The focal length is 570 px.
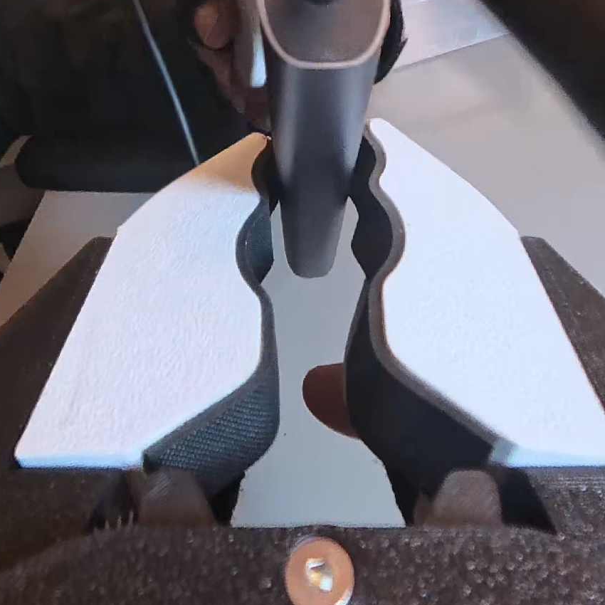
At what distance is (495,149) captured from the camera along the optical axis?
0.333 meters

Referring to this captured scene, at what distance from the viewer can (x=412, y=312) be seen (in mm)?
82

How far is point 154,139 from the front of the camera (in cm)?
36.5

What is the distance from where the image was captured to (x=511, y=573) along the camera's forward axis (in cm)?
5.6

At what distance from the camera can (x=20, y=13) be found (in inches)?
13.00

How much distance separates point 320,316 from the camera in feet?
0.902

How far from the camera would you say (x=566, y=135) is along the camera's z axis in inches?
12.93

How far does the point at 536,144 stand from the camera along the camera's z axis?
328 mm
